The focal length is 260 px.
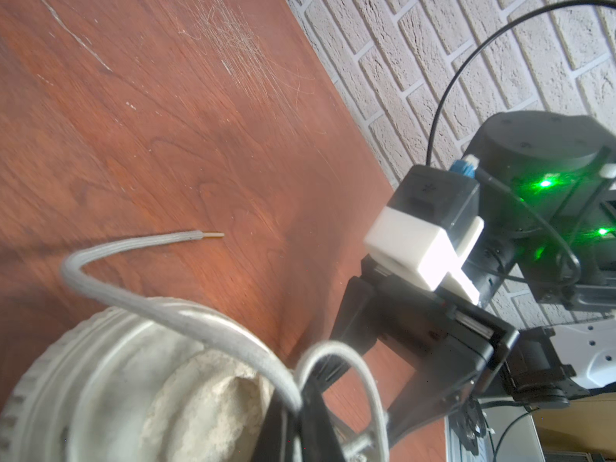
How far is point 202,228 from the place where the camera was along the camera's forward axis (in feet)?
0.595

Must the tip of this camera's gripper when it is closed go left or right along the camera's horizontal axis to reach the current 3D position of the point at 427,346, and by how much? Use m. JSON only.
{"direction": "right", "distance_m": 0.082}

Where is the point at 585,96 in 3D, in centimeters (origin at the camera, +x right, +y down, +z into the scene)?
(46.6, -21.1, 46.1)

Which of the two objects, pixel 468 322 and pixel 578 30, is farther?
pixel 578 30

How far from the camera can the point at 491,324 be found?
15.5 cm

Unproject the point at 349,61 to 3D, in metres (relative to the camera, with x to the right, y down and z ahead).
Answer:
(0.086, -0.341, 0.571)

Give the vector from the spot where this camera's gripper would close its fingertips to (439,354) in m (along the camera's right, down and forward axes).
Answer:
(0.082, 0.016, 0.061)

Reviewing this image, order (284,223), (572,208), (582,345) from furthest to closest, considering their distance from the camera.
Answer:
(582,345), (284,223), (572,208)

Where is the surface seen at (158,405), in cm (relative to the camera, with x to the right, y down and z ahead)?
(-5.3, 5.8, 8.8)

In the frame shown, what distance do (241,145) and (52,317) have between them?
188mm

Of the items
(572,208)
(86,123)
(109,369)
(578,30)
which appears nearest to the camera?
(109,369)

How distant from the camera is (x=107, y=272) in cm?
12.9

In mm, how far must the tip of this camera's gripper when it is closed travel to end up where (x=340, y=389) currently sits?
151

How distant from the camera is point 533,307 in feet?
2.074

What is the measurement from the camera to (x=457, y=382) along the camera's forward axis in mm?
145

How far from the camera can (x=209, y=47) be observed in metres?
0.273

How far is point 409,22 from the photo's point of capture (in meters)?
0.509

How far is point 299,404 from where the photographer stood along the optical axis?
7.8 centimetres

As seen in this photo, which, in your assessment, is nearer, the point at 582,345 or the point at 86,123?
the point at 86,123

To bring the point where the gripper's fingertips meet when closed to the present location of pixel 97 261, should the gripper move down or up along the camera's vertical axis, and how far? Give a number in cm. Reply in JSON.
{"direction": "up", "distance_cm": 3.8}

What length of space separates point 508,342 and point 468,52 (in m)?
0.534

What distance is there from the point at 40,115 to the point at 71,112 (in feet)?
0.048

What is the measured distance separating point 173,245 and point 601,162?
0.263m

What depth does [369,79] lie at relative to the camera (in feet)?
1.866

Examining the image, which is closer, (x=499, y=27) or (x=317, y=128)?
(x=317, y=128)

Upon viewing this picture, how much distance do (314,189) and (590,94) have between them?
0.510 meters

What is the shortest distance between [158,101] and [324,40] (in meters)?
0.500
